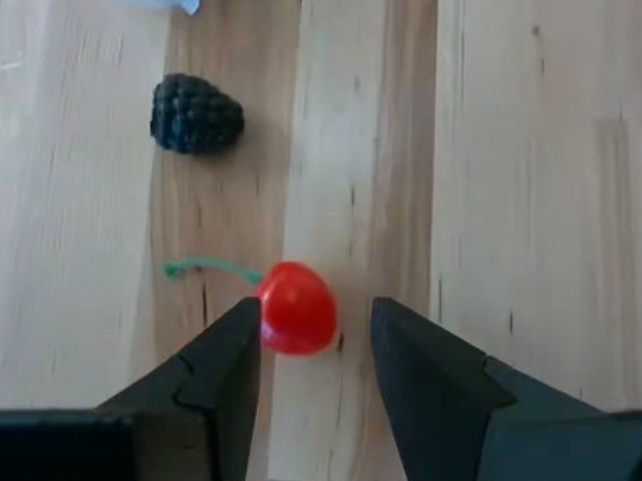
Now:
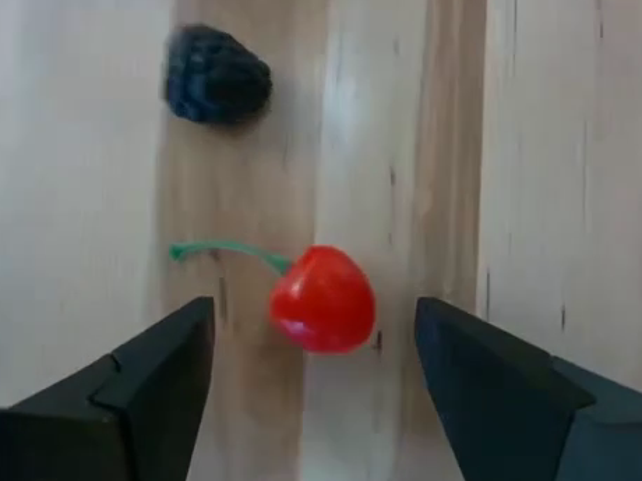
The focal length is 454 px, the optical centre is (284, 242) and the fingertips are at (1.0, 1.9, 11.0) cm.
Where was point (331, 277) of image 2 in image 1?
[298, 290]
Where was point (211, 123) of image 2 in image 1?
[192, 154]
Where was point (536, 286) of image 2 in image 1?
[485, 292]
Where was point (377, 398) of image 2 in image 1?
[340, 395]
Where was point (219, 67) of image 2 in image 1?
[196, 109]
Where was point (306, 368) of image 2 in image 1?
[277, 369]
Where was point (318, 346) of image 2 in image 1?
[288, 350]
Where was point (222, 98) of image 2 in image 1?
[200, 134]
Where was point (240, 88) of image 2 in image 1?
[215, 125]
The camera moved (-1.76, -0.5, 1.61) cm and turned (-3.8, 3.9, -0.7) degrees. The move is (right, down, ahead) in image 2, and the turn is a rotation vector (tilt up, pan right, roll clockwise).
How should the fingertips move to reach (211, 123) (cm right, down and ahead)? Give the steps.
In image 1: (192, 154)
Lens distortion: small
Without the rotation = (192, 154) rotated by (3.8, -3.9, 0.7) degrees = (159, 119)
Shift in x = 159 − 211 = -52 px
Pixels from centre = 159 − 284 = -125 px
Depth = (focal length × move right − pixels from centre × move ahead) / shift = (454 × (-1.76) − (-125) × 1.61) / (-52) = (-799.04 − (-201.25)) / (-52) = -597.79 / (-52) = 11.5 cm
Right of the camera = (x − centre x) × depth / focal length = (211 − 284) × 11.5 / 454 = -1.8 cm
Down from the camera = (y − centre y) × depth / focal length = (123 − 242) × 11.5 / 454 = -3.0 cm
From the fingertips = (right, down, depth) − fingertips = (-1.8, -3.0, 11.5) − (1.0, 1.9, 11.0) = (-2.8, -4.9, 0.5) cm
Between the fingers? no
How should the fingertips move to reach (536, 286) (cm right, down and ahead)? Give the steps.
In image 1: (485, 292)
Lens distortion: small
Without the rotation = (485, 292) rotated by (3.8, -3.9, 0.7) degrees = (448, 263)
Shift in x = 448 − 536 = -88 px
Pixels from centre = 448 − 284 = 164 px
Depth = (focal length × move right − pixels from centre × move ahead) / shift = (454 × (-1.76) − 164 × 1.61) / (-88) = (-799.04 − 264.04) / (-88) = -1063.08 / (-88) = 12.1 cm
Right of the camera = (x − centre x) × depth / focal length = (536 − 284) × 12.1 / 454 = 6.7 cm
Down from the camera = (y − centre y) × depth / focal length = (286 − 242) × 12.1 / 454 = 1.2 cm
From the fingertips = (right, down, depth) − fingertips = (6.7, 1.2, 12.1) − (1.0, 1.9, 11.0) = (5.7, -0.7, 1.1) cm
Between the fingers? no
